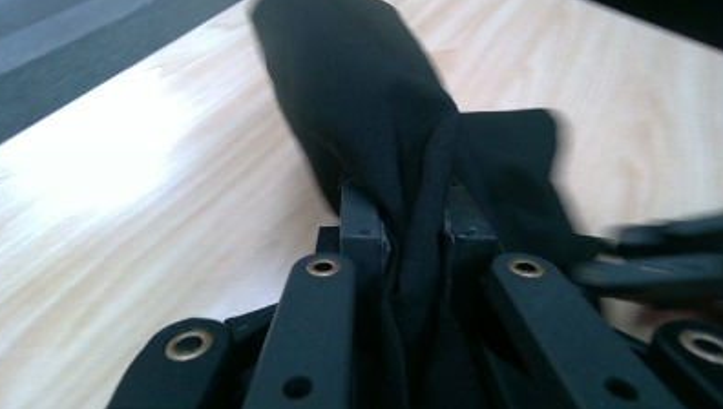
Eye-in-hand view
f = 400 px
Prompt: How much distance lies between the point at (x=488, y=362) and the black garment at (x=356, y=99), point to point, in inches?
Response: 2.9 inches or so.

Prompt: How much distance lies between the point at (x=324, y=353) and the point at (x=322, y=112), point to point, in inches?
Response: 3.1 inches or so.

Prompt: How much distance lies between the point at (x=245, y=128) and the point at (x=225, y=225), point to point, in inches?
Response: 3.1 inches or so.

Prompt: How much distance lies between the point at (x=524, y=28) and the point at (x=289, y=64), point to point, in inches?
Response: 12.7 inches or so.

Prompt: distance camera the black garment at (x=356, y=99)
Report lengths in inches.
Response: Roughly 4.3 inches from the viewpoint.

